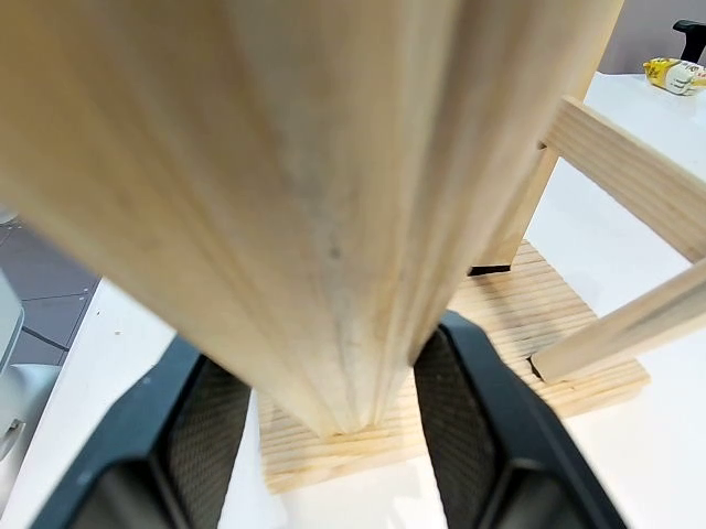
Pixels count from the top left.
**Is the spot at pixel (664,196) out past 0.1 m from the camera? Yes or no?**
Yes

**Is it more than 0.5 m from the camera to the spot at pixel (100,321)? Yes or no?**
No

**Give the depth of the spot at pixel (626,409) relative to the camera. No need to be exact. Tell me briefly.**
About 0.19 m from the camera.

**Taking depth into account, what's the distance between the spot at pixel (503,388) and the spot at pixel (626,409)? No need to be exact. Tell me briefly.**
I'd say 0.19 m.

**Distance of the spot at pixel (78,204) from the lens? No need to be exact. Tell me briefly.**
It's 0.05 m away.

